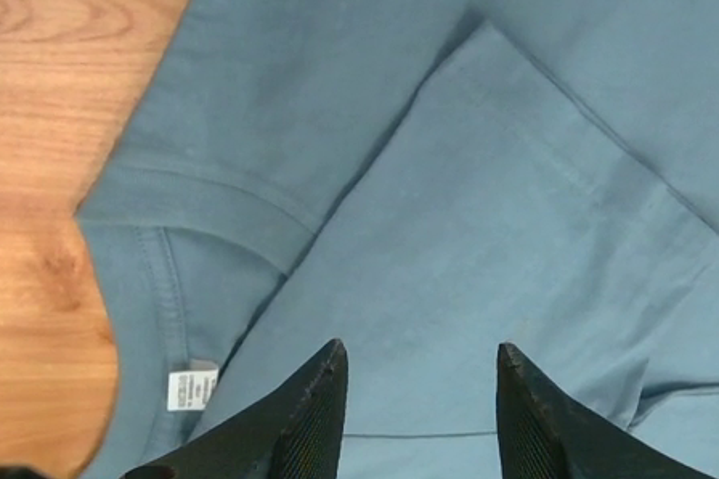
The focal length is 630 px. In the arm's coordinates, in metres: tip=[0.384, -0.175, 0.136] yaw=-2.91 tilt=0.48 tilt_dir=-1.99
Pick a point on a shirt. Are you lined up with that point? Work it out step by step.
Shirt: pixel (575, 122)
Going straight down, the gripper lands at: (331, 184)
Error right in the picture ≈ 0.105 m
Error up in the picture ≈ 0.018 m
Picture right, in the arm's axes = (cos(yaw), sin(yaw)) = (cos(-2.91), sin(-2.91)) = (-0.973, -0.230)
Picture up, in the arm's axes = (-sin(yaw), cos(yaw)) = (0.230, -0.973)
Move = error right × picture right + error up × picture up = 0.105 × (-0.973, -0.230) + 0.018 × (0.230, -0.973) = (-0.098, -0.042) m
New position = tip + move = (0.384, -0.175) + (-0.098, -0.042) = (0.286, -0.217) m
Distance to move = √((-0.098)² + (-0.042)²) = 0.107 m
Lined up (within 0.02 m)? 0.107 ≥ 0.02, so no
